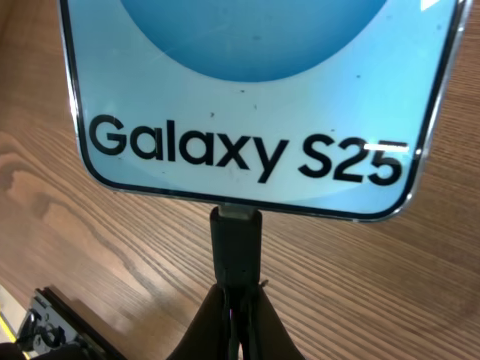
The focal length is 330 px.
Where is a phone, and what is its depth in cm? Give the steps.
Location: (255, 103)
Edges: (72, 110), (437, 110)
Span in the image = 437 - 72 = 365 px
Real span ~ 7.0 cm
Depth = focal length * real span / span in the image = 330 * 7.0 / 365 = 6.3 cm
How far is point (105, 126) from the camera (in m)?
0.068
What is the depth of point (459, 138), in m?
0.280
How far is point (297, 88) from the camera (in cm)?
5.7
